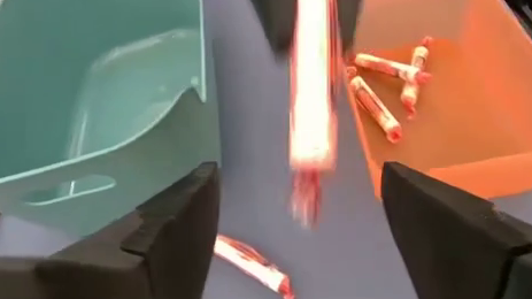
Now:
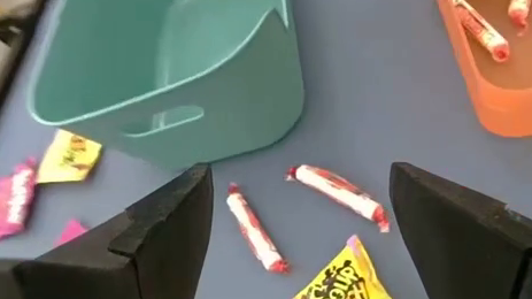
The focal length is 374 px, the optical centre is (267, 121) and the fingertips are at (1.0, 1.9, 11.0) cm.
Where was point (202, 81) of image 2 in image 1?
[116, 153]
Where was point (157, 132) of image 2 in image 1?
[63, 200]
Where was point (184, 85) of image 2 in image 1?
[96, 157]
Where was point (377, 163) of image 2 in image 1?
[284, 238]
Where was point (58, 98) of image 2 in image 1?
out of view
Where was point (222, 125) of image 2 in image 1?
[133, 195]
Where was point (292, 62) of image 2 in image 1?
[209, 133]
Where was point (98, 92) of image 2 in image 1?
out of view
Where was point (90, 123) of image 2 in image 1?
out of view
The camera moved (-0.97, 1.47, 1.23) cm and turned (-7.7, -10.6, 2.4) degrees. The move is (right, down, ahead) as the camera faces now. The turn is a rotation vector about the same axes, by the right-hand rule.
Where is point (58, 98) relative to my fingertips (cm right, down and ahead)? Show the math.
Same point in image 1: out of view, so can't triangulate
Depth by eye ~ 27.9 cm
Right of the camera ~ -15.8 cm
Down from the camera ~ -1.7 cm
Offset = (right, down, depth) - fingertips = (-15.8, -1.7, 27.9) - (1.0, 1.9, 11.0) = (-16.8, -3.6, 16.9) cm
Between the fingers? no
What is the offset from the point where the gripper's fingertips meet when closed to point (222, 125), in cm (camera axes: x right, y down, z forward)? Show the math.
Same point in image 1: (133, 195)
Lens distortion: small
With the camera's turn undone = (133, 195) rotated by (7.7, 10.6, -2.4) degrees = (211, 145)
Parallax in y = 145 - 125 = 20 px
Pixels from centre = 145 - 121 = 24 px
Depth = (focal length * move down - pixels from centre * move ahead) / parallax = (374 * 1.47 - 24 * 1.23) / 20 = (549.78 - 29.52) / 20 = 520.26 / 20 = 26.0 cm
Right of the camera = (x - centre x) * depth / focal length = (222 - 267) * 26.0 / 374 = -3.1 cm
Down from the camera = (y - centre y) * depth / focal length = (125 - 121) * 26.0 / 374 = 0.3 cm
Offset = (right, down, depth) - fingertips = (-3.1, 0.3, 26.0) - (1.0, 1.9, 11.0) = (-4.1, -1.6, 15.0) cm
Between the fingers? no
